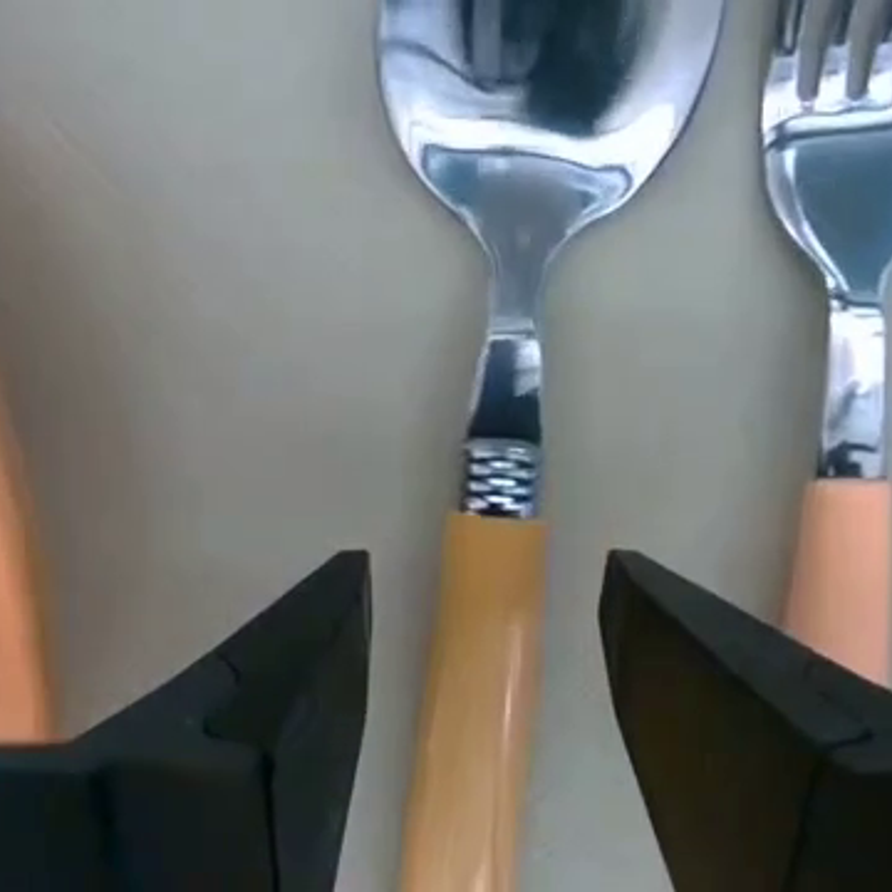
In a photo editor, should I drag the small fork at (841, 323) left or right to bring it horizontally closer to the small spoon at (506, 372)?
left
If the small fork at (841, 323) had to be moved to sit on the centre marker, should it go right or left?
left
